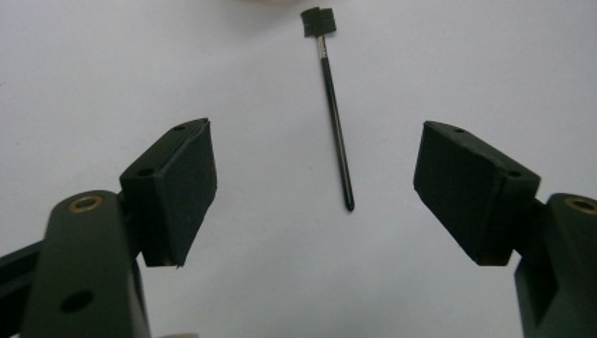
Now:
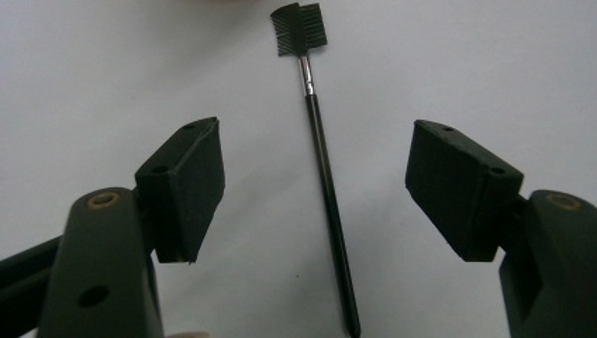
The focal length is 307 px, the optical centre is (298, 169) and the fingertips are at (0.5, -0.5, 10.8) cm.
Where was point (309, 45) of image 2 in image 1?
[324, 30]
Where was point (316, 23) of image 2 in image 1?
[329, 18]
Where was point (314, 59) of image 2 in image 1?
[327, 41]
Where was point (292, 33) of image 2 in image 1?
[314, 24]
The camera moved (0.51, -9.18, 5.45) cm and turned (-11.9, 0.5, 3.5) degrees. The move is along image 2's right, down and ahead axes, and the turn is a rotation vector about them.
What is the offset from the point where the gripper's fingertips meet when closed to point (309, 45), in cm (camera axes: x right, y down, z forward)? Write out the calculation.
In image 1: (324, 30)
Lens distortion: small
Corrected for the turn = (324, 30) rotated by (11.9, -0.5, -3.5) degrees = (313, -58)
Parallax in y = -58 - 45 = -103 px
Pixels from centre = -58 - 169 = -227 px
Depth = (focal length × move down - pixels from centre × move ahead) / parallax = (307 × (-9.18) - (-227) × 5.45) / (-103) = (-2818.26 - (-1237.15)) / (-103) = -1581.11 / (-103) = 15.4 cm
Right of the camera = (x - centre x) × depth / focal length = (309 - 298) × 15.4 / 307 = 0.6 cm
Down from the camera = (y - centre y) × depth / focal length = (45 - 169) × 15.4 / 307 = -6.2 cm
Offset = (right, down, depth) - fingertips = (0.6, -6.2, 15.4) - (0.5, -0.5, 10.8) = (0.1, -5.7, 4.6) cm
Would closing now pinch that exact spot? no
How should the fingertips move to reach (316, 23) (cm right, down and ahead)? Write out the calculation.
In image 1: (329, 18)
Lens distortion: small
Corrected for the turn = (329, 18) rotated by (11.9, -0.5, -3.5) degrees = (318, -73)
Parallax in y = -73 - 23 = -96 px
Pixels from centre = -73 - 169 = -242 px
Depth = (focal length × move down - pixels from centre × move ahead) / parallax = (307 × (-9.18) - (-242) × 5.45) / (-96) = (-2818.26 - (-1318.9)) / (-96) = -1499.36 / (-96) = 15.6 cm
Right of the camera = (x - centre x) × depth / focal length = (316 - 298) × 15.6 / 307 = 0.9 cm
Down from the camera = (y - centre y) × depth / focal length = (23 - 169) × 15.6 / 307 = -7.4 cm
Offset = (right, down, depth) - fingertips = (0.9, -7.4, 15.6) - (0.5, -0.5, 10.8) = (0.4, -6.9, 4.8) cm
Would closing now pinch that exact spot? no
